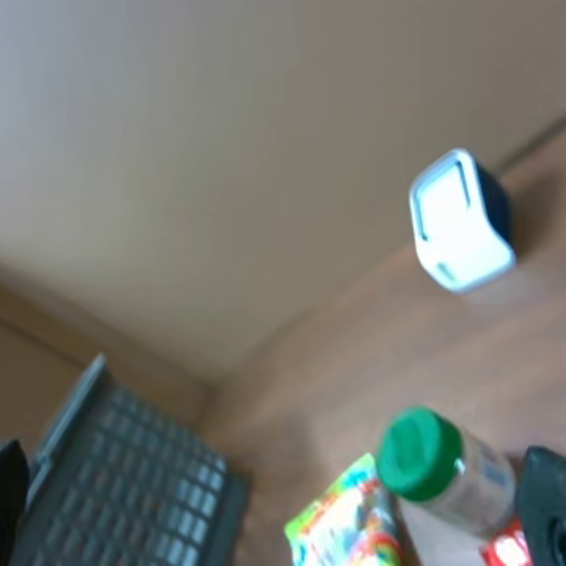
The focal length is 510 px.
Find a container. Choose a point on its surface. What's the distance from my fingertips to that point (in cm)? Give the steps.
Where the fingertips would meet: pixel (271, 468), depth ≈ 9.5 cm
Container: pixel (442, 470), depth ≈ 34.1 cm
Ahead = object depth - fingertip depth = 34.1 - 9.5 = 24.6 cm
Right of the fingertips ≈ 11.5 cm
Down from the fingertips ≈ 9.3 cm
Total distance = √(ahead² + right² + down²) = √(24.6² + 11.5² + 9.3²) = 28.7 cm
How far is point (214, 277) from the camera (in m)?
0.922
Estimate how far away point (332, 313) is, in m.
0.838
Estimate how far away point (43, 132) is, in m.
0.776
